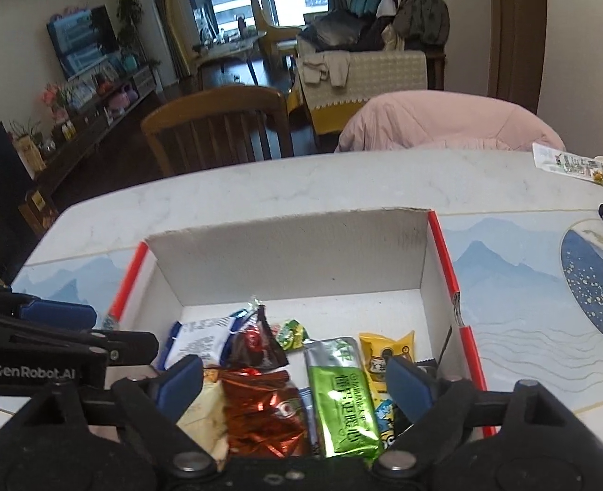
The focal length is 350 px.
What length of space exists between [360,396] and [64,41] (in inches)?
156.26

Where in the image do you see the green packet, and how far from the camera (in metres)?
[343,401], 0.242 metres

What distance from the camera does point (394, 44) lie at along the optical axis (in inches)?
65.41

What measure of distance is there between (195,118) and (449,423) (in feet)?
3.42

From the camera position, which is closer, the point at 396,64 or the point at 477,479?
the point at 477,479

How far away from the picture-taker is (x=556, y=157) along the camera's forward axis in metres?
0.50

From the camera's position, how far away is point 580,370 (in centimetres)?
25.1

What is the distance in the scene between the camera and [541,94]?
850mm

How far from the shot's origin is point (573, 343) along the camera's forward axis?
273 millimetres

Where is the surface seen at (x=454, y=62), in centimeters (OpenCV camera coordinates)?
(87.8, -107.6, 168.5)

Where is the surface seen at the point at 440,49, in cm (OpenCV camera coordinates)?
(76.8, -111.1, 162.3)

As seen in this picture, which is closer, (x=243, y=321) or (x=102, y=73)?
(x=243, y=321)

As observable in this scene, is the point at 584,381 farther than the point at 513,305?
No

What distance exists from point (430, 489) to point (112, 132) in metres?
4.05

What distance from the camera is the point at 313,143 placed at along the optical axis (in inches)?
80.33

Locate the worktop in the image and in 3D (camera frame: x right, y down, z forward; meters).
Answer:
(257, 190), at (-0.069, -0.087, 0.543)

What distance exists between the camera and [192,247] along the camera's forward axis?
0.33 meters

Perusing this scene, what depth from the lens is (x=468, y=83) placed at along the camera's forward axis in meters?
1.76

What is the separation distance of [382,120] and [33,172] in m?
2.53
